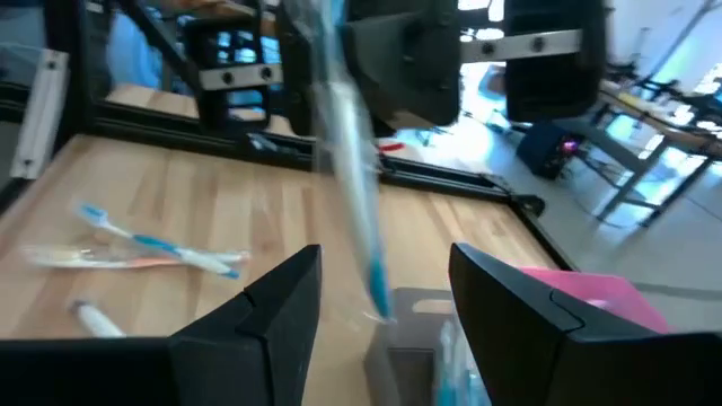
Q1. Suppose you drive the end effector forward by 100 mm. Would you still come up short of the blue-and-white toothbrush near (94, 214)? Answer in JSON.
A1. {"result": true}

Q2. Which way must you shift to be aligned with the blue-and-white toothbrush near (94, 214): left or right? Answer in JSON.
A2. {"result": "left"}

